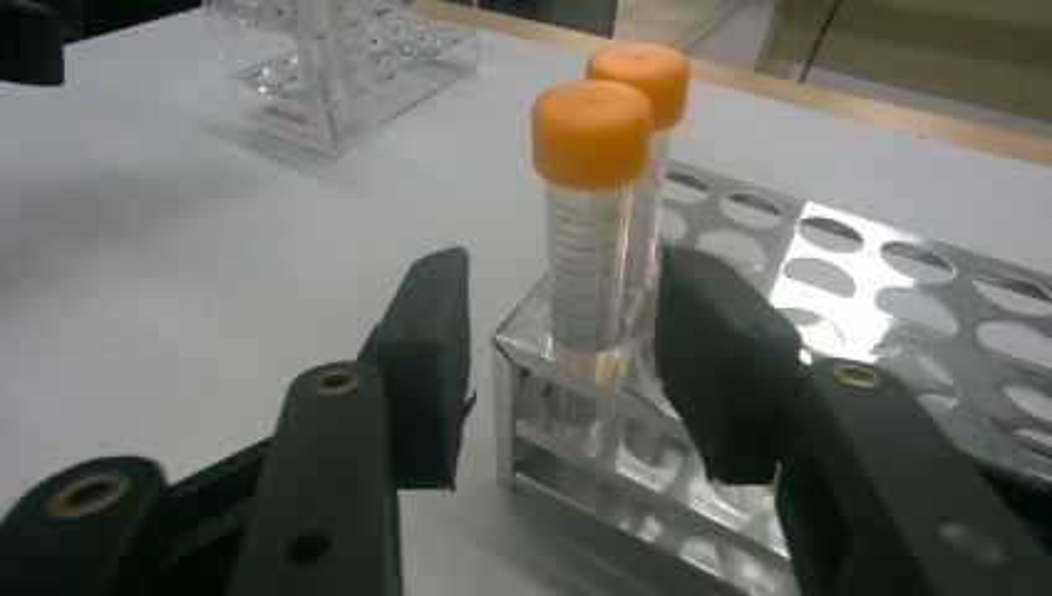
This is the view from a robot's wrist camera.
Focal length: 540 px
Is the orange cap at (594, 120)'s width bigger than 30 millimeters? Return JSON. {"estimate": false}
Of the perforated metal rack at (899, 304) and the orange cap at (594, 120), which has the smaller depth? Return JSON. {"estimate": "orange cap"}
